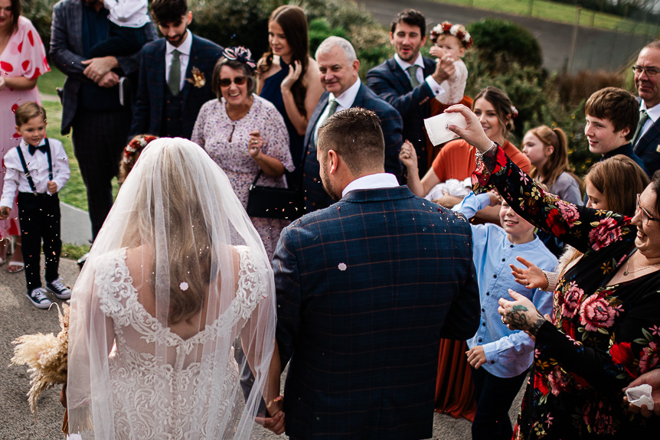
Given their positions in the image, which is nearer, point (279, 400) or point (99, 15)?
point (279, 400)

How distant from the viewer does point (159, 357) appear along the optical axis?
2.47 metres

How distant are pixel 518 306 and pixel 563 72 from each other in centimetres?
1343

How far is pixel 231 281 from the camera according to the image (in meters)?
2.52

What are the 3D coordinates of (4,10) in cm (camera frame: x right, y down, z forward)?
(-257, -166, 531)

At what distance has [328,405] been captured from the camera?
8.91 ft

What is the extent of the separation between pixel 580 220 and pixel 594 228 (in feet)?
0.21

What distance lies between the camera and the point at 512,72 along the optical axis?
12848 mm

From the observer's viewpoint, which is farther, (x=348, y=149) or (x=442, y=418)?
(x=442, y=418)

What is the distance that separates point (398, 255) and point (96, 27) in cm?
426

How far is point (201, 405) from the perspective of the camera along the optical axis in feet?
8.42

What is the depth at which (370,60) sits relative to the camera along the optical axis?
1225cm

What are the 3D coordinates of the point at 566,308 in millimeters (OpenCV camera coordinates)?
(948, 351, 2974)

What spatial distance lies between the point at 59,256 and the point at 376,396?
11.5ft

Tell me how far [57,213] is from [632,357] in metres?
4.06

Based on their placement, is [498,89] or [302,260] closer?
[302,260]

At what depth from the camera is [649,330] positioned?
2731 mm

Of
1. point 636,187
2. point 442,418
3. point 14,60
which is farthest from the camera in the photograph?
point 14,60

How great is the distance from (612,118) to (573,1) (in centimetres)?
2897

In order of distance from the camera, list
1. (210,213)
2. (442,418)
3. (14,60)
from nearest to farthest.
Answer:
(210,213) < (442,418) < (14,60)

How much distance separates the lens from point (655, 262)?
2.78 meters

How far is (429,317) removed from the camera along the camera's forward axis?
2.75m

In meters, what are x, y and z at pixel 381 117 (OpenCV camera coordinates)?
(0.33, -0.67, 4.64)
